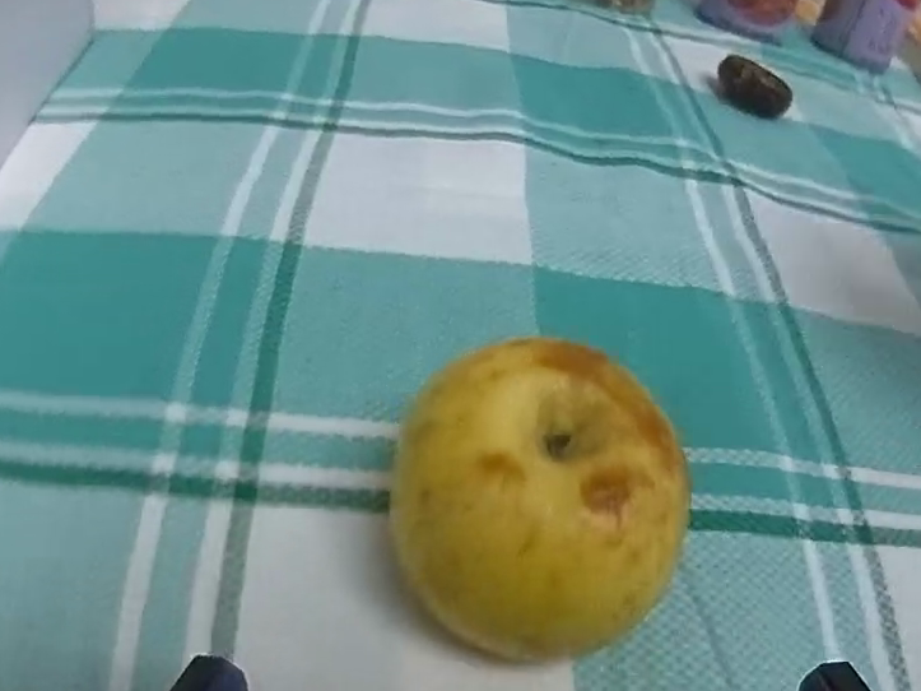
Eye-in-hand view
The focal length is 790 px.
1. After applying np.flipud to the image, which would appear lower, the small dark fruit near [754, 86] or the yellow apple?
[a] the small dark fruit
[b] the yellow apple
a
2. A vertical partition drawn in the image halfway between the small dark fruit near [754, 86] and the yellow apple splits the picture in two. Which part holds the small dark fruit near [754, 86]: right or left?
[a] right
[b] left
a
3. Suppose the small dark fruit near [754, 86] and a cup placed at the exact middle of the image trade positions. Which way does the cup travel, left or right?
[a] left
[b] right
b
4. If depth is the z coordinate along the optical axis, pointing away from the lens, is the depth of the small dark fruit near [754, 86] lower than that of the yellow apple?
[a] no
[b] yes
a
